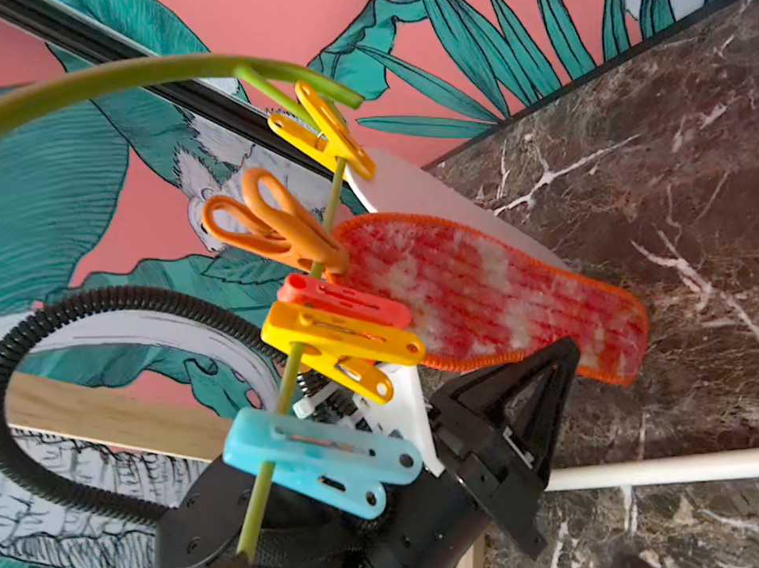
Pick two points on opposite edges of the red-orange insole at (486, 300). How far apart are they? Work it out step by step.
Actual span: about 6.6 cm
Edge pixels: (464, 371), (506, 243)
Span in the image = sqrt((506 - 464)^2 + (371 - 243)^2) = 135 px
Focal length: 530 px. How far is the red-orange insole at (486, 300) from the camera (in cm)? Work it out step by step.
Distance = focal length * actual span / span in the image = 530 * 6.6 / 135 = 25.9 cm
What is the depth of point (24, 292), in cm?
60.6
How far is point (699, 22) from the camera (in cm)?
41.8
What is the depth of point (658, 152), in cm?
41.2
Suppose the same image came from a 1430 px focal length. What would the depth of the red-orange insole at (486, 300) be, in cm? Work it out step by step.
Distance = focal length * actual span / span in the image = 1430 * 6.6 / 135 = 69.9 cm
